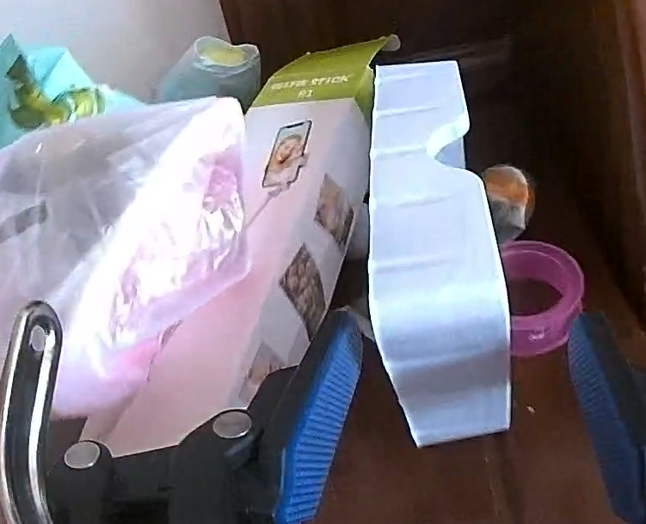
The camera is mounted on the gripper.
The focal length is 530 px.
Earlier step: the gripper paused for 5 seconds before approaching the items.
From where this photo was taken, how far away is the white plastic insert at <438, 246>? 117 mm
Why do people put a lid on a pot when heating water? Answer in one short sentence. A lid keeps heat in so the water boils faster.
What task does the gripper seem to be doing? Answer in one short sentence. It seems to be moving in to grasp the folded white piece between its jaws.
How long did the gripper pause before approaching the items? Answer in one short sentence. It paused for 5 seconds.
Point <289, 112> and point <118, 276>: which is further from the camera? point <289, 112>
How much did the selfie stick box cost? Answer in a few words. Can't tell from the photo.
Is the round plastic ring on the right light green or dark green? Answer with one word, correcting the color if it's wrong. Pink
